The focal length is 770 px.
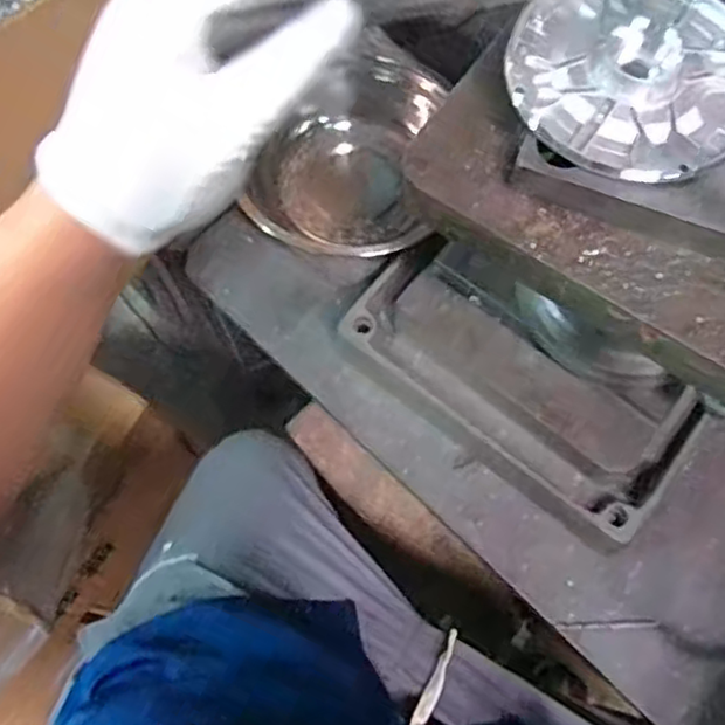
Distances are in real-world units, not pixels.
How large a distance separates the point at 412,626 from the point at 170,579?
0.203 m

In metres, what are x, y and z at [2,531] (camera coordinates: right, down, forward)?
(-0.268, 0.126, 0.603)

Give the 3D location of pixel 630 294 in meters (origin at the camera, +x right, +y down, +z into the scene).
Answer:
(0.138, -0.035, 0.386)

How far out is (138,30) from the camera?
271mm

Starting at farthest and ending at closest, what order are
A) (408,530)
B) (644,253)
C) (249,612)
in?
(408,530) → (249,612) → (644,253)

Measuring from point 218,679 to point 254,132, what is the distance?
0.404m

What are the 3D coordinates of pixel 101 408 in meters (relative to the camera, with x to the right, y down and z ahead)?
(-0.244, 0.043, 0.743)

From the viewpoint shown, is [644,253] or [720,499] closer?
[644,253]

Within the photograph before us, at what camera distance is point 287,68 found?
26.4 centimetres

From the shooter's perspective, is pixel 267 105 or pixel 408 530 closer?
pixel 267 105

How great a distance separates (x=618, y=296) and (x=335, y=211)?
425mm

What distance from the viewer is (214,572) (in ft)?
2.039

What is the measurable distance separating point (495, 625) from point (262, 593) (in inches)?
22.44

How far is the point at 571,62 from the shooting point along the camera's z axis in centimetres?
40.5

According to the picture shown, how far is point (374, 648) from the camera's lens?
2.052 feet

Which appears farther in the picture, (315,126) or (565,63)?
(315,126)

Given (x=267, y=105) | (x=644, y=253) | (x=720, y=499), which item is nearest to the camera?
(x=267, y=105)

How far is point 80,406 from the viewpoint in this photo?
72.1 centimetres

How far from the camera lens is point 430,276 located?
67.0cm

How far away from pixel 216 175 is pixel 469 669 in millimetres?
494

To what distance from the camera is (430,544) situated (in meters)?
1.004

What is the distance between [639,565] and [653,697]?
10.2cm

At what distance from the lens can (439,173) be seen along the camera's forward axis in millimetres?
417
